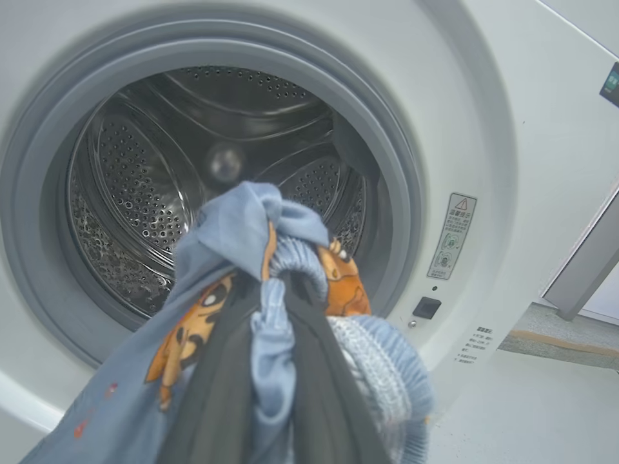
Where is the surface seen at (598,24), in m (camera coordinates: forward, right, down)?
(0.229, 0.206, -0.148)

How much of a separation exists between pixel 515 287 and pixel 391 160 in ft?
0.625

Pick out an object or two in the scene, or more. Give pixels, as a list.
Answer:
- clothes (249, 226)

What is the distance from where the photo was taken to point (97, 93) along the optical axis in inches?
7.08

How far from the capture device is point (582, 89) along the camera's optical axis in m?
0.246

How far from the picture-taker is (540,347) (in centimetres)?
147.3

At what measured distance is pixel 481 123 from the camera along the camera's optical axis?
252mm

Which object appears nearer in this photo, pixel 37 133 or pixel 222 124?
pixel 37 133

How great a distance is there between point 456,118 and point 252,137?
0.390 m

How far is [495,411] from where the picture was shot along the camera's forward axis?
105.5 centimetres

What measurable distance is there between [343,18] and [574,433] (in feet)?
4.858

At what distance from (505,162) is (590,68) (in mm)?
88

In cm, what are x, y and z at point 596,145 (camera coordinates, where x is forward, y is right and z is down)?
(27.1, 23.4, -7.1)

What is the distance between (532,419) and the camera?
1082 mm

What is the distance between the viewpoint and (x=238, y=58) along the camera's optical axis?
0.632 feet

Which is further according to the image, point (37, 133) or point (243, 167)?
point (243, 167)

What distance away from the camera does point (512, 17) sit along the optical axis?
211 millimetres

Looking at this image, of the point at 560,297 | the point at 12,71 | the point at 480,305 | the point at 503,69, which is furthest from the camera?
the point at 560,297
